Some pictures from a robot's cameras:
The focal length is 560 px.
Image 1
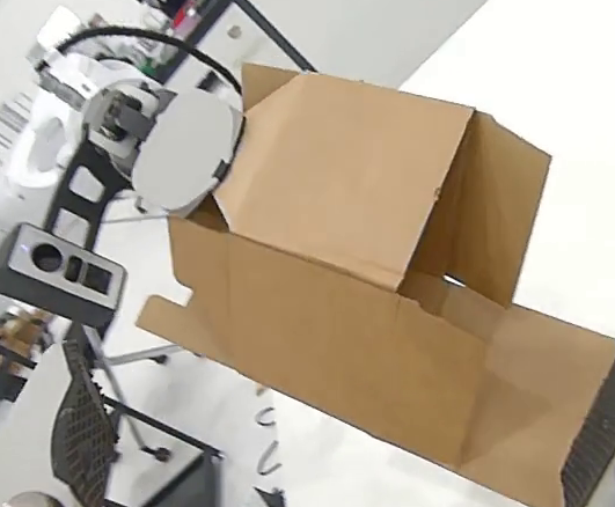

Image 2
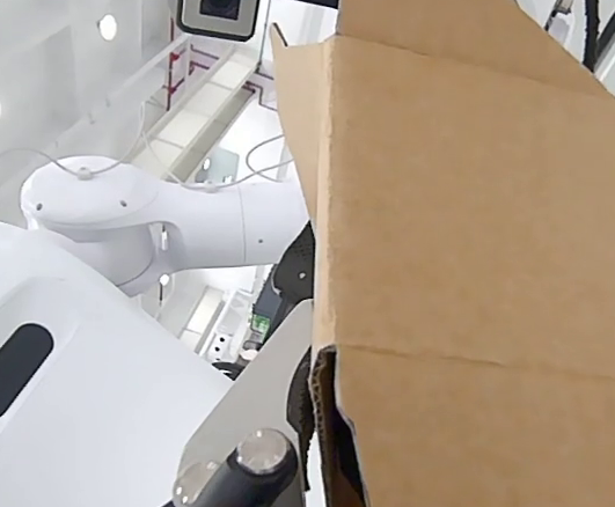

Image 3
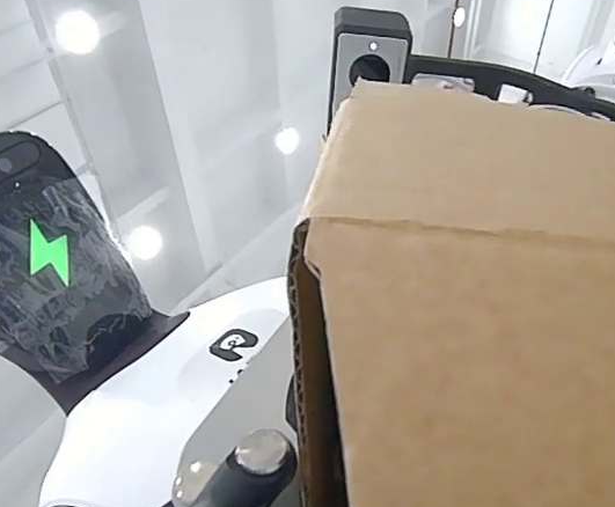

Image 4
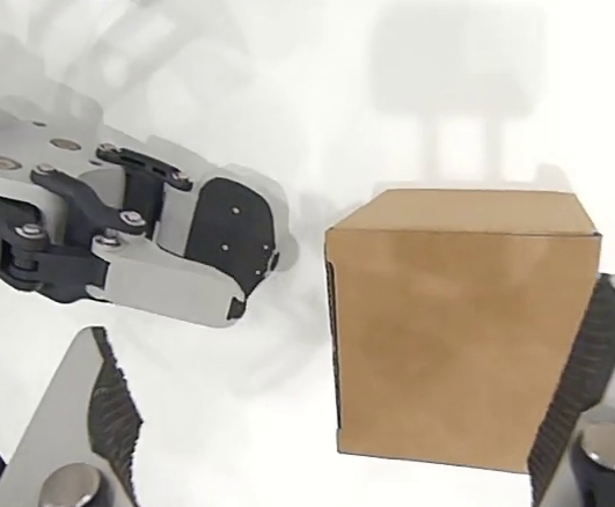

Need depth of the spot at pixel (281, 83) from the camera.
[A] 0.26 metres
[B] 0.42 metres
[A] 0.26 metres
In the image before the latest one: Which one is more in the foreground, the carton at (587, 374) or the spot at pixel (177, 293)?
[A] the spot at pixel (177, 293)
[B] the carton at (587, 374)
[B] the carton at (587, 374)
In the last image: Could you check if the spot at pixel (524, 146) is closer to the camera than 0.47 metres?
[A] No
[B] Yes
[B] Yes
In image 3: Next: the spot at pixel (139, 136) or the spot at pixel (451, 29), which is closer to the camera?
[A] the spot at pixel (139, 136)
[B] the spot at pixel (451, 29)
[A] the spot at pixel (139, 136)
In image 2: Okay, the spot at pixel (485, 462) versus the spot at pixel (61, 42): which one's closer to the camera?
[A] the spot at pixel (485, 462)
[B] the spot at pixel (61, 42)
[A] the spot at pixel (485, 462)
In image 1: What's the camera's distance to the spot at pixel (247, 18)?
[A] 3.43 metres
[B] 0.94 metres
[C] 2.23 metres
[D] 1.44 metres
[B] 0.94 metres
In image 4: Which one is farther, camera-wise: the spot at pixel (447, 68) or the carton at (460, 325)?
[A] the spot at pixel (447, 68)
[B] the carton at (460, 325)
[A] the spot at pixel (447, 68)
